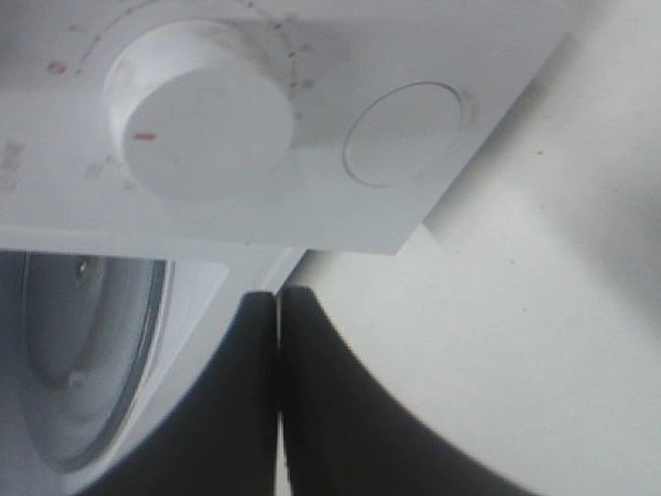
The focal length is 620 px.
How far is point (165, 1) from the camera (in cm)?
12.1
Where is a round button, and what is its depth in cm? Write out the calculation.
Location: (409, 128)
Endpoints: (345, 163), (460, 105)
Span in the image = √((460 − 345)² + (163 − 105)²) = 129 px
True span ≈ 3.4 cm
Depth = focal length × true span / span in the image = 620 × 3.4 / 129 = 16.3 cm
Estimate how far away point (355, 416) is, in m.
0.075
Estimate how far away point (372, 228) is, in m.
0.188
